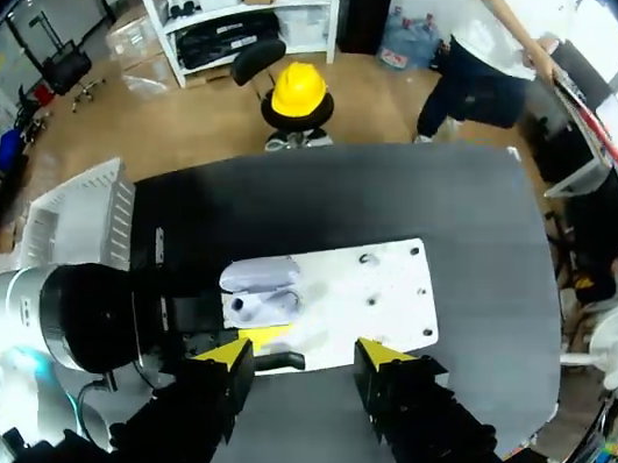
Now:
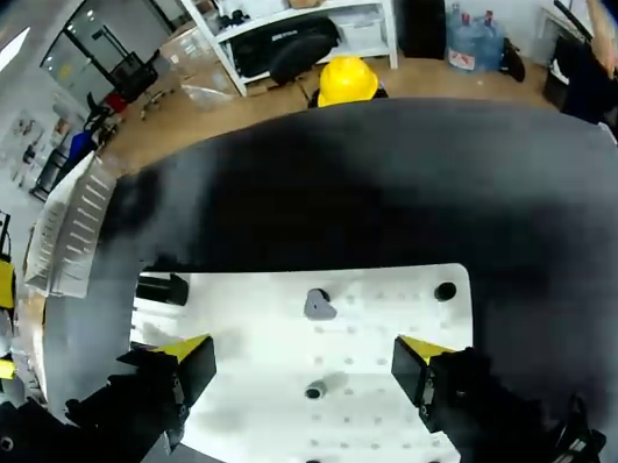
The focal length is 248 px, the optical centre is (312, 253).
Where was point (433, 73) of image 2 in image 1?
[365, 69]
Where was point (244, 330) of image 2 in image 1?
[327, 283]
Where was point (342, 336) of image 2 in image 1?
[376, 275]
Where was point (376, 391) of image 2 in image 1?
[396, 298]
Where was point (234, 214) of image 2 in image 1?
[295, 217]
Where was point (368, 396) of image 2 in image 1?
[393, 301]
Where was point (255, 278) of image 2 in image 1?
[326, 254]
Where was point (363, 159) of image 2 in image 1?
[367, 186]
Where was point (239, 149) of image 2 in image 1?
[281, 170]
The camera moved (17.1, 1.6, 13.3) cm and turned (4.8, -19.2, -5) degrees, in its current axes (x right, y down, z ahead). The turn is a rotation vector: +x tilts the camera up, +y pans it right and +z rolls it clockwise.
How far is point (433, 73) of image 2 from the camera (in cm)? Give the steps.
In image 1: (365, 69)
Lens distortion: too large to triangulate
Depth ≈ 119.8 cm
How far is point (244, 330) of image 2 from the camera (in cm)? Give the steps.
In image 1: (327, 283)
Lens distortion: small
Without the rotation = (327, 283) rotated by (-4.8, 19.2, 5) degrees = (412, 313)
Disparity in x = 412 − 244 = 168 px
Pixels from centre = 412 − 312 = 100 px
Depth = (focal length × move right − pixels from centre × move ahead) / disparity = (248 × 17.1 − 100 × 13.3) / 168 = (4240.8 − 1330) / 168 = 2910.8 / 168 = 17.3 cm
